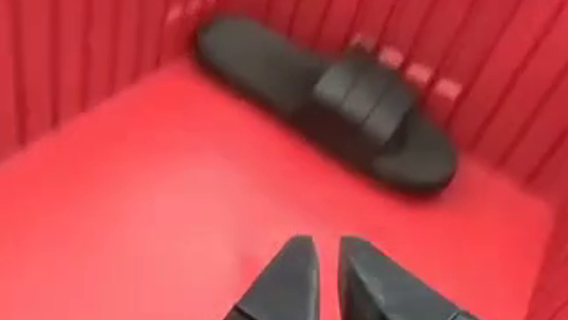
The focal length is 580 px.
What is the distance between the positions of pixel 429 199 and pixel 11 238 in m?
0.343

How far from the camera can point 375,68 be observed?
545mm

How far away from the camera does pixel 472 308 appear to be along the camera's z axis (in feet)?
1.461

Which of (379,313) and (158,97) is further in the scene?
(158,97)

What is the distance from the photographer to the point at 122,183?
0.445 metres

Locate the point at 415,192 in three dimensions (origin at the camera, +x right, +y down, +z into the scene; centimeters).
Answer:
(11.6, 2.8, 51.6)

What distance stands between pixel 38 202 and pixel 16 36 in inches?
4.64

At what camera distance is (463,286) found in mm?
458

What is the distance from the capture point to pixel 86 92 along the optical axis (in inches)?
19.04

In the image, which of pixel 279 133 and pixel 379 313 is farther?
pixel 279 133

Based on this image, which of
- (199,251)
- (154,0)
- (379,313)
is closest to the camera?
(379,313)

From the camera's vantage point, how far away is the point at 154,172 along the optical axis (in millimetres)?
463

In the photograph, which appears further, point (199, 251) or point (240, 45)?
point (240, 45)

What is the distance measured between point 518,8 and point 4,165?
1.413 feet

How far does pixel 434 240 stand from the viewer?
0.488 m

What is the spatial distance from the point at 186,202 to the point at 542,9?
1.084 ft

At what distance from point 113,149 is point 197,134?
0.075m

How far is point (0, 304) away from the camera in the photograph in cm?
35.2

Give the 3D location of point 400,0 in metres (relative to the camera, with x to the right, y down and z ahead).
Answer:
(0.107, -0.146, 0.532)

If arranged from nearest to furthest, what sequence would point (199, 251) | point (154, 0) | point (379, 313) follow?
point (379, 313) < point (199, 251) < point (154, 0)

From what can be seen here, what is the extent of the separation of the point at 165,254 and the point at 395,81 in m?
0.270

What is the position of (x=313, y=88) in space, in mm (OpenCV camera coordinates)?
(27, -67, 541)

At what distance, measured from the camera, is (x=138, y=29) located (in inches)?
19.92
